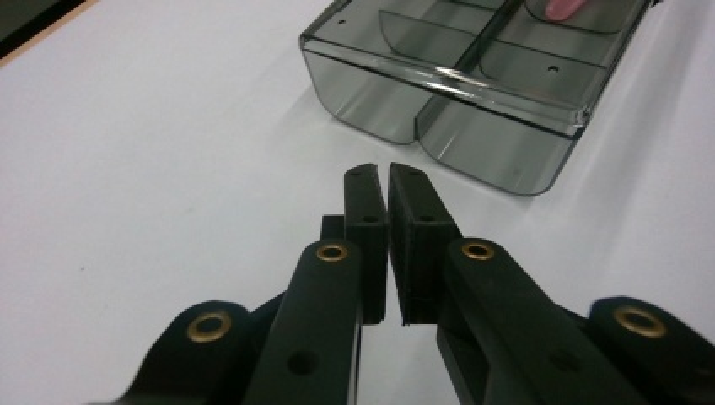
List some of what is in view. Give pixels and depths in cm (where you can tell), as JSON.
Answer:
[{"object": "clear compartment box", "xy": [473, 93]}, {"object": "white table", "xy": [152, 194], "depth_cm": 19.6}]

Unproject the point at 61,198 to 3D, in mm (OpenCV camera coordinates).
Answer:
(-167, -2, 206)

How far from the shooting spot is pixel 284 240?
0.169 m

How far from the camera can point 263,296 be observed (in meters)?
0.156

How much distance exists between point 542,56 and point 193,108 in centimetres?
20.8

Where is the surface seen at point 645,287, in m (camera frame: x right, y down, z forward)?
(0.107, 0.032, 0.134)

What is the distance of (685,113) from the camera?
17.0 centimetres

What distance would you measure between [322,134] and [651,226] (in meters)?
0.154

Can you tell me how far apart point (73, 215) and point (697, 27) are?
354 millimetres

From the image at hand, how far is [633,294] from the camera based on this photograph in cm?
13.3

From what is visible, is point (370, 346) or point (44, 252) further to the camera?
point (44, 252)

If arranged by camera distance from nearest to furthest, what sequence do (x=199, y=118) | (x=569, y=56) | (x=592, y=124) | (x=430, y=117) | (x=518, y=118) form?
(x=518, y=118) < (x=430, y=117) < (x=592, y=124) < (x=569, y=56) < (x=199, y=118)

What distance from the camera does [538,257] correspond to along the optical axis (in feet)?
0.478

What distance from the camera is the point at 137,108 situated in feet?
0.780

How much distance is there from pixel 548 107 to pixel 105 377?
7.79 inches

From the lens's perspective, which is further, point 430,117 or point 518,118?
point 430,117

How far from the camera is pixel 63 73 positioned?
0.902 feet

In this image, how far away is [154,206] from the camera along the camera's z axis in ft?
0.629
